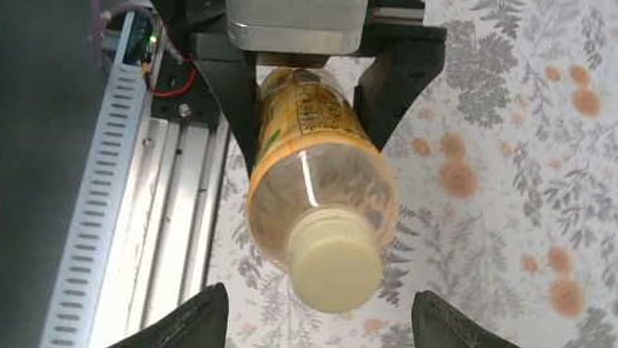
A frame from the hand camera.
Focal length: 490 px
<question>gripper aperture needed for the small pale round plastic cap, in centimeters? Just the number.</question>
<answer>2.8</answer>
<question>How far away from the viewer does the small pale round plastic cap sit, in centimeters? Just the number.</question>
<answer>15.1</answer>
